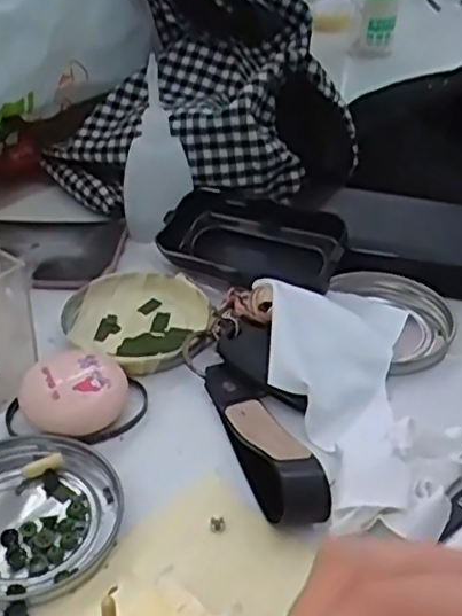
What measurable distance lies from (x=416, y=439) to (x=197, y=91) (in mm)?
292

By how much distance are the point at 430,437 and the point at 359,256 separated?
0.474 feet

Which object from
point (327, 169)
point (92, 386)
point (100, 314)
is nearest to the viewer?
point (92, 386)

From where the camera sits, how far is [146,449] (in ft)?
1.058

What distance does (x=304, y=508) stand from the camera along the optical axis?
0.277 meters

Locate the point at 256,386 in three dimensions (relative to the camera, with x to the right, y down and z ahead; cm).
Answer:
(1.2, 3.8, 34.4)

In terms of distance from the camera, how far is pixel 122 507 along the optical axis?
0.964 feet

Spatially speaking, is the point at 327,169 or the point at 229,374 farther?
the point at 327,169

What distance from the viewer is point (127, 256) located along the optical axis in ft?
1.474

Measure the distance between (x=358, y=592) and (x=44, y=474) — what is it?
185mm

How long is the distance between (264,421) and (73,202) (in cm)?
24.6

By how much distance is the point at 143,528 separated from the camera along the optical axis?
0.942ft

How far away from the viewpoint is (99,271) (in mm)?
419

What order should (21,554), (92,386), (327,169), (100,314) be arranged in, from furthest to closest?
(327,169) → (100,314) → (92,386) → (21,554)

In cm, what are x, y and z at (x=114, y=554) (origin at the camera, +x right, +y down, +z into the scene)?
(-4.6, 9.7, 27.6)

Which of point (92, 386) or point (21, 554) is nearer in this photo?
point (21, 554)

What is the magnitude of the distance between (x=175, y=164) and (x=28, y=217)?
111 millimetres

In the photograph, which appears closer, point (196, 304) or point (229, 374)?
point (229, 374)

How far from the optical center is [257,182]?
0.463 m

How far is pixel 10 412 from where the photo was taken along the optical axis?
331 mm

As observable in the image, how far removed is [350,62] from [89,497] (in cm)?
64.3

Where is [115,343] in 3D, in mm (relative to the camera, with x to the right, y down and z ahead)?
(-62, 19, 381)

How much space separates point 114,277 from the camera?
0.413m
